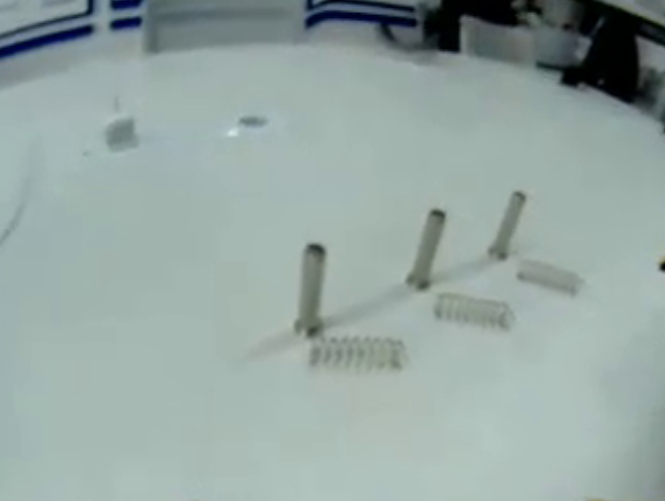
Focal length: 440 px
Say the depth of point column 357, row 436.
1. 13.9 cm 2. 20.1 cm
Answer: 2. 20.1 cm
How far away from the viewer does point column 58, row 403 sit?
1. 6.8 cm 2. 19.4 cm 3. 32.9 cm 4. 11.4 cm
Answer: 2. 19.4 cm
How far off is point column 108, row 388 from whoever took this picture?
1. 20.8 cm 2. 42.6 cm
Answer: 1. 20.8 cm
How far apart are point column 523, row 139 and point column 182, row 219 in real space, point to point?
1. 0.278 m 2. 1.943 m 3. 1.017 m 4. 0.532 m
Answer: 4. 0.532 m
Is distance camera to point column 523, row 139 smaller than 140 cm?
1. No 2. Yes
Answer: 2. Yes
